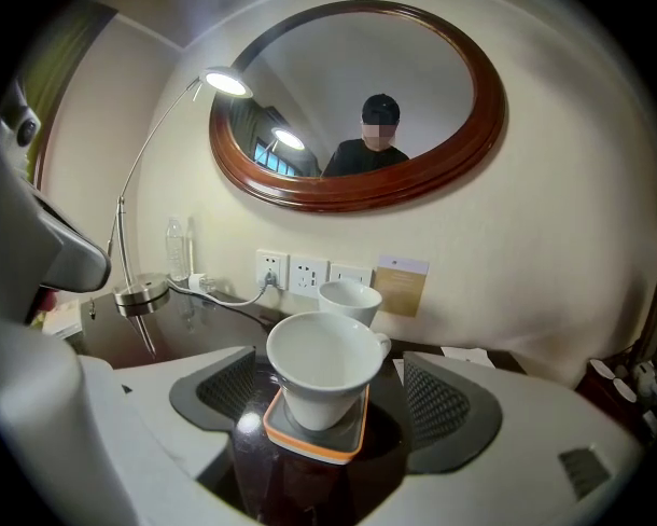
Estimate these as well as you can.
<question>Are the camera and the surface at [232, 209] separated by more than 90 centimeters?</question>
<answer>no</answer>
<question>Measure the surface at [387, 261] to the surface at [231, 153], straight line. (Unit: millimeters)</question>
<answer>467 millimeters</answer>
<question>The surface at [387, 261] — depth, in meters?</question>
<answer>0.309 meters</answer>
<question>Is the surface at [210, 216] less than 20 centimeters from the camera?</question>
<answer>no</answer>
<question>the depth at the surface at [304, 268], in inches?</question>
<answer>13.9 inches</answer>
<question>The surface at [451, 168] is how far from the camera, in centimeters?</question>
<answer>22.5 centimeters</answer>
